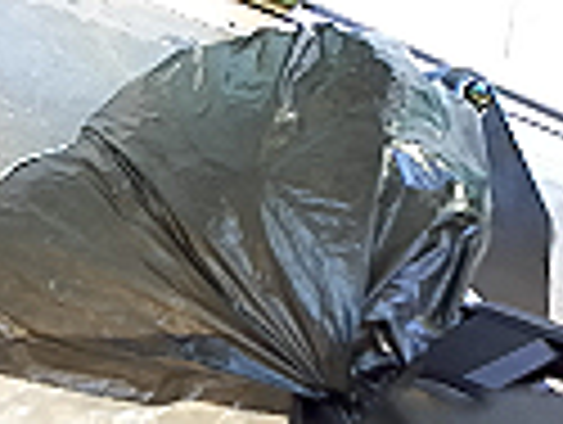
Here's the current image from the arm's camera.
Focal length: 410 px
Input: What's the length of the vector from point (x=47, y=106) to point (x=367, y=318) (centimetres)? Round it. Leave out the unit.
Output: 69
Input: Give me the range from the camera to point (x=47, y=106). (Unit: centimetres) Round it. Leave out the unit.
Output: 64
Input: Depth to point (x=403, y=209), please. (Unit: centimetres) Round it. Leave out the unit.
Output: 14
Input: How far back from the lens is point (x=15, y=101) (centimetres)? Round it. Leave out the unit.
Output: 63
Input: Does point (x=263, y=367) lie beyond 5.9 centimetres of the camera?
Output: Yes
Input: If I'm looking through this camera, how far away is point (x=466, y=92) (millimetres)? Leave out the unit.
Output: 571
